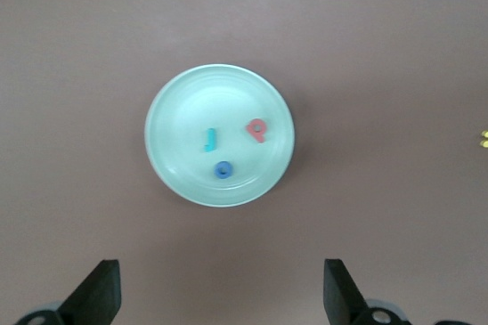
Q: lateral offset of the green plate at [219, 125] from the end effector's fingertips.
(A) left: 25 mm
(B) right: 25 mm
A

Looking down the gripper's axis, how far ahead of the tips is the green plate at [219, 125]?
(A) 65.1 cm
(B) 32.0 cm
B

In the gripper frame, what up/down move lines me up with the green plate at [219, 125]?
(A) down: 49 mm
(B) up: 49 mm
B

